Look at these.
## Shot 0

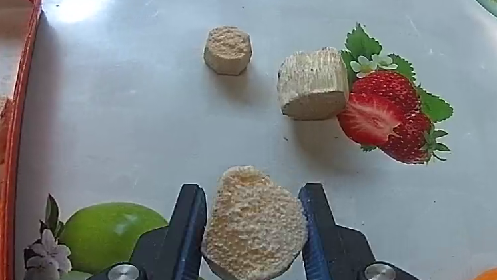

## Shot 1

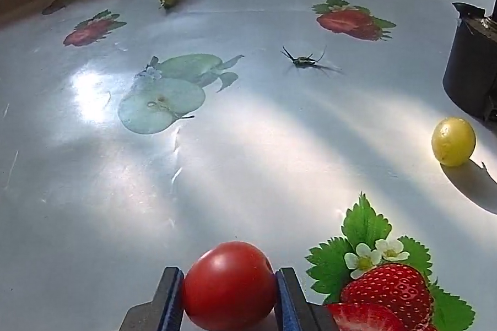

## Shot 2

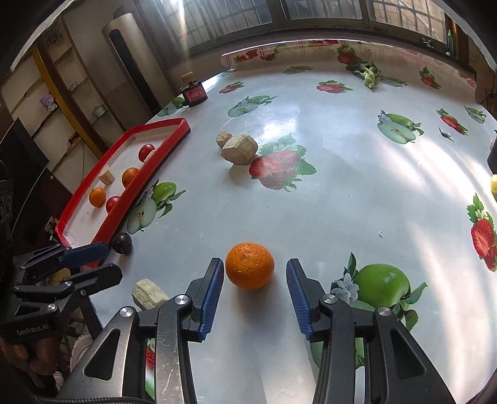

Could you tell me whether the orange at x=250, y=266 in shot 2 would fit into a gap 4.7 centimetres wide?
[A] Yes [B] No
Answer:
A
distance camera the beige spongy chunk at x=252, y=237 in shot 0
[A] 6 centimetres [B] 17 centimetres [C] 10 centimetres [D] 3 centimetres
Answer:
C
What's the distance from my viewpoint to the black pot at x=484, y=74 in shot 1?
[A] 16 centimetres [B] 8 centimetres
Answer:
A
